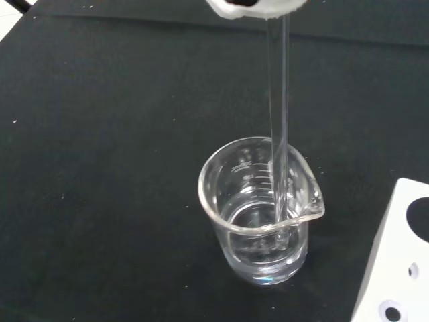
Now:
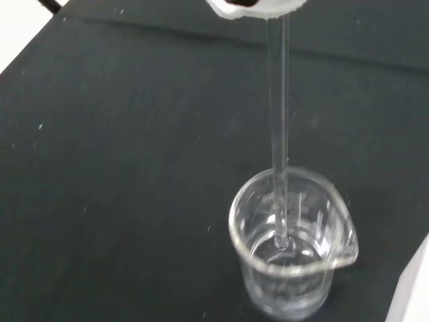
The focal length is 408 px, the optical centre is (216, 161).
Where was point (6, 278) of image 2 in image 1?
out of view
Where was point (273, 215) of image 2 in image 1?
[247, 186]
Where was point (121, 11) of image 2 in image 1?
[91, 6]
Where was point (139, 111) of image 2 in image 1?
[113, 100]
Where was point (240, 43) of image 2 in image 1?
[209, 29]
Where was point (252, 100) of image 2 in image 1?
[224, 82]
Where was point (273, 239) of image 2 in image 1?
[249, 210]
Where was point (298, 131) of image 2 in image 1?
[270, 108]
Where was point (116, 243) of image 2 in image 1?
[97, 228]
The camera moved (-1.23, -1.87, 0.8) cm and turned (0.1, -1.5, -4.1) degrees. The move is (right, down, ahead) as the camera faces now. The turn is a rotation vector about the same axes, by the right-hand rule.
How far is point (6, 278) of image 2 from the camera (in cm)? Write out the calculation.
Same point in image 1: out of view, so can't triangulate
Depth ≈ 35.2 cm
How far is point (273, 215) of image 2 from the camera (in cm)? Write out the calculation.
Same point in image 1: (247, 186)
Lens distortion: small
With the camera's turn undone = (247, 186) rotated by (-0.1, 1.5, 4.1) degrees = (256, 189)
Disparity in y = 189 - 215 = -26 px
Pixels from centre = 189 - 161 = 28 px
Depth = (focal length × move down - pixels from centre × move ahead) / disparity = (408 × (-1.87) - 28 × 0.8) / (-26) = (-762.96 - 22.4) / (-26) = -785.36 / (-26) = 30.2 cm
